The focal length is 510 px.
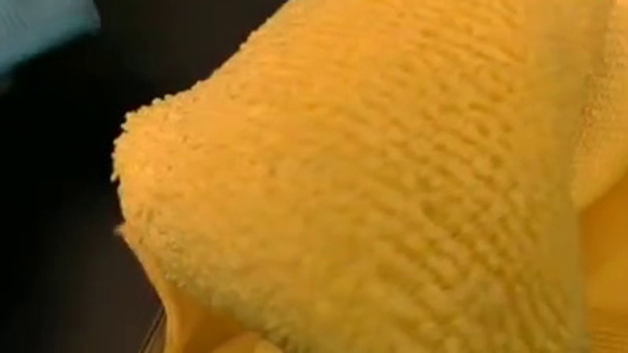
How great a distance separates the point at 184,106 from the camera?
0.074 m

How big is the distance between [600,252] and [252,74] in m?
0.094

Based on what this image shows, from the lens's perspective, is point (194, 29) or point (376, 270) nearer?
point (376, 270)

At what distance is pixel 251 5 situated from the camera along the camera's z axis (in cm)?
24.5

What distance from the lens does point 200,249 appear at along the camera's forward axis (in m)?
0.064

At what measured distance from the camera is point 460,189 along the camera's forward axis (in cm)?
6.2

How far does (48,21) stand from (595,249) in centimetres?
15.0

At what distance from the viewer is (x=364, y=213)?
0.061 m

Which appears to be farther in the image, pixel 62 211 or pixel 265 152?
pixel 62 211

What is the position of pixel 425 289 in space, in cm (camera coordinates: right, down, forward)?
(1.3, 1.3, 5.9)

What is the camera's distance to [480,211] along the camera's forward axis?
6.1 centimetres

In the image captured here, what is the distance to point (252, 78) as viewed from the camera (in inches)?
2.81

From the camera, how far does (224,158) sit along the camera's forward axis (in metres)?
0.067

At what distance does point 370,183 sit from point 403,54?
1.8cm

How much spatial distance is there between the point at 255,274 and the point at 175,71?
195mm

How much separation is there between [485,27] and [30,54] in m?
0.123

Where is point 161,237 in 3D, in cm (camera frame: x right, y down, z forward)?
(-1.9, 0.8, 6.7)

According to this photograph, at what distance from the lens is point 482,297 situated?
0.191 feet

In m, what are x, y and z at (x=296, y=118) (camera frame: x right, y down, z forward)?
(-0.002, -0.007, 0.066)

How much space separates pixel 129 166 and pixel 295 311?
1.22 inches
